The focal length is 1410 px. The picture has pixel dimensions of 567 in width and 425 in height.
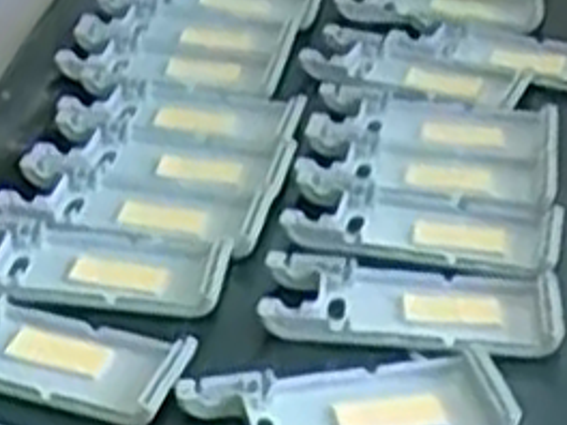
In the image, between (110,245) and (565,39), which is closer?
(110,245)

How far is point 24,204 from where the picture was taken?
0.553m

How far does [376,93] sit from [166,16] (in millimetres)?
132

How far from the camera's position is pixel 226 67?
2.200ft

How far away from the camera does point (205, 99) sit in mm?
643

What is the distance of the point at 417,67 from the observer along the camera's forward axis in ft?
2.222

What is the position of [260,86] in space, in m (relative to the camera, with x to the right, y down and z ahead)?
(-0.010, -0.058, 0.651)

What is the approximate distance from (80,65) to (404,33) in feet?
0.529

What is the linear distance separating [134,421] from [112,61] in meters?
0.254

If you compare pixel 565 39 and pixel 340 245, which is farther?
pixel 565 39

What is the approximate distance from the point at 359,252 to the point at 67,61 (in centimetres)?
19.5

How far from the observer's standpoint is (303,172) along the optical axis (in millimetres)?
577

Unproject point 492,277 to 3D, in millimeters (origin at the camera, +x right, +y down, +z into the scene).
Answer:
(78, 24, 533)

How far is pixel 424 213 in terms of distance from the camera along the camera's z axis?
0.568 metres

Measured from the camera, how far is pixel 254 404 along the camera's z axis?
1.524 ft

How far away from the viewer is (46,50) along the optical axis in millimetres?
666

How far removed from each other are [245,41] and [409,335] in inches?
9.52

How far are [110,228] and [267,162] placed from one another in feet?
0.250

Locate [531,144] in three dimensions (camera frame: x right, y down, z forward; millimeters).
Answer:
(106, -29, 606)

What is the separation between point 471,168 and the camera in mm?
595
